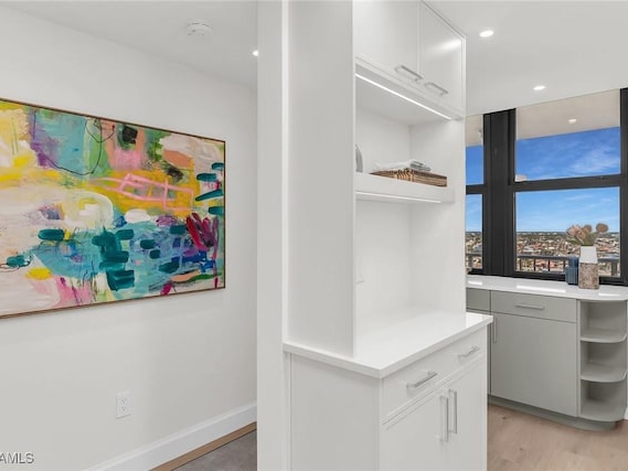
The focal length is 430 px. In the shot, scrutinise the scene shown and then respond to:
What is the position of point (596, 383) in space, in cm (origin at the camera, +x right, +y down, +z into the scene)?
(205, 107, 314)

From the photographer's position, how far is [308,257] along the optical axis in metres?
1.58

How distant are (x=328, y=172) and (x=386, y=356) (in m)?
0.67

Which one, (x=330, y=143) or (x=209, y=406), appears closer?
(x=330, y=143)

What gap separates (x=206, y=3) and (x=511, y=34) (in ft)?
4.89

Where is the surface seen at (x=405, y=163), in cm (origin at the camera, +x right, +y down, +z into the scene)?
(38, -30, 181)

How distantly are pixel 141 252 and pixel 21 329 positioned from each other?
0.66m

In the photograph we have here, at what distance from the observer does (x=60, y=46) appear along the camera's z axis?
6.79ft

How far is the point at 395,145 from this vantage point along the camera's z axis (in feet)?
7.23

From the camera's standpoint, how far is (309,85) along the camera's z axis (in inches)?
61.4

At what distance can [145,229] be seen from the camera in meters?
2.39

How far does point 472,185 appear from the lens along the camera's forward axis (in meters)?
3.94

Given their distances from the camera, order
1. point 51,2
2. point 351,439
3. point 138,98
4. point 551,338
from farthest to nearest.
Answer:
point 551,338 → point 138,98 → point 51,2 → point 351,439

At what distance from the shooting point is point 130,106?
7.70 ft

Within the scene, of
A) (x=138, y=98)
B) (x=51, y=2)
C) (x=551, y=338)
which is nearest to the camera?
(x=51, y=2)

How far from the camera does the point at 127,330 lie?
92.1 inches

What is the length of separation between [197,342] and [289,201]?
1.46 m

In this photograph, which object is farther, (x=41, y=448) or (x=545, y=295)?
(x=545, y=295)

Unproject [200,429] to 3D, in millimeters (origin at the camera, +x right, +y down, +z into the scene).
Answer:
(-707, 1209, 2673)

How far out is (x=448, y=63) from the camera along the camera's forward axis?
2053mm

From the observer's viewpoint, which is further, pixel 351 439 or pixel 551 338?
pixel 551 338

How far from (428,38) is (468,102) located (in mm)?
1587

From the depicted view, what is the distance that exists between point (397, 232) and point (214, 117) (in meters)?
1.41
